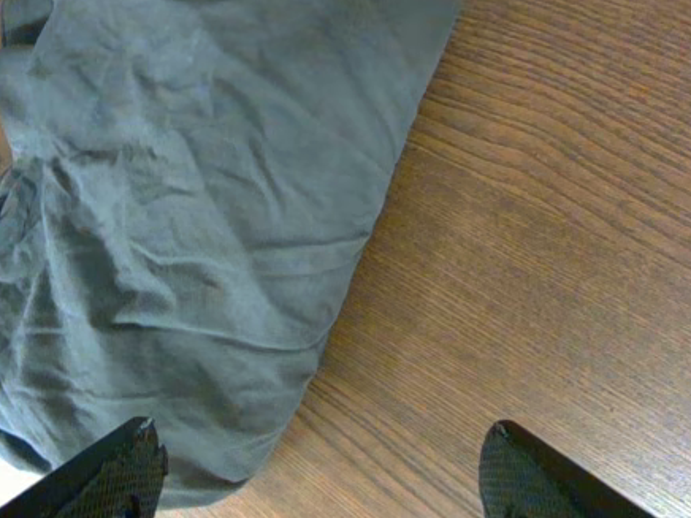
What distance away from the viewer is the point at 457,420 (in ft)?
0.82

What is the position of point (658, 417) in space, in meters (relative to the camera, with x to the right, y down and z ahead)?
(0.128, 0.065, 0.216)

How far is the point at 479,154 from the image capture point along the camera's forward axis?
9.23 inches

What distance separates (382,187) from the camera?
0.22 m

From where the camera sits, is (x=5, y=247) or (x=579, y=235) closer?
(x=579, y=235)

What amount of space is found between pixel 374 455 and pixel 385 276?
9.5 centimetres

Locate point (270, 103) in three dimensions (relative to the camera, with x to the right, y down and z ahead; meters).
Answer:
(-0.032, -0.066, 0.215)

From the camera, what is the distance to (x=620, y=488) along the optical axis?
224mm

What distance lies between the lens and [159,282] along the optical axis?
248mm

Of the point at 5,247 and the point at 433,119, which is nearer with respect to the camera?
the point at 433,119

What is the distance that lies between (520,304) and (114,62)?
22.7cm

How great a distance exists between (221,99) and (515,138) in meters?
0.13

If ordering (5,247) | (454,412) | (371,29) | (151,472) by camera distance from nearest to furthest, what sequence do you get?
1. (151,472)
2. (371,29)
3. (454,412)
4. (5,247)

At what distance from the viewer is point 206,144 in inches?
8.86

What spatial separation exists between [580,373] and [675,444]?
0.04 meters

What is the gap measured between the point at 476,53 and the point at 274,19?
3.53 inches

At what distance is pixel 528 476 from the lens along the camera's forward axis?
0.08m

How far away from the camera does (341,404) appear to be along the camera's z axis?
0.902 ft

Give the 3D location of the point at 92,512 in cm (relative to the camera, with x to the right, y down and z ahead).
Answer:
(-3.4, 3.4, 6.7)

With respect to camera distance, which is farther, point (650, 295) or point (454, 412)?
point (454, 412)

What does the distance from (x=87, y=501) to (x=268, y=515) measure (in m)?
0.27

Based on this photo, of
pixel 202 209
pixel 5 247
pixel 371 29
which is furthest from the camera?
pixel 5 247

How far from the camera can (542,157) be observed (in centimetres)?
22.4
